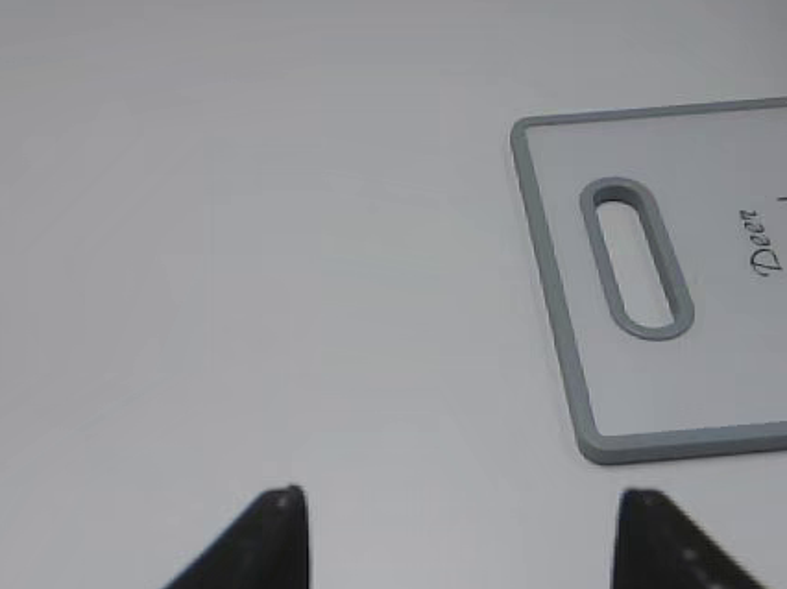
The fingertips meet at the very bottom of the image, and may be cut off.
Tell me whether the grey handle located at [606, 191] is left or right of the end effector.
To bring the tool in line with the grey handle, nudge it right.
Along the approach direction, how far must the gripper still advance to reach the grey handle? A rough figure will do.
Along the tool axis, the grey handle sits beyond the tool tip by 378 mm.
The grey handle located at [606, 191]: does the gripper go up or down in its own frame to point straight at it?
In the gripper's own frame, the vertical direction toward the grey handle located at [606, 191] is down.
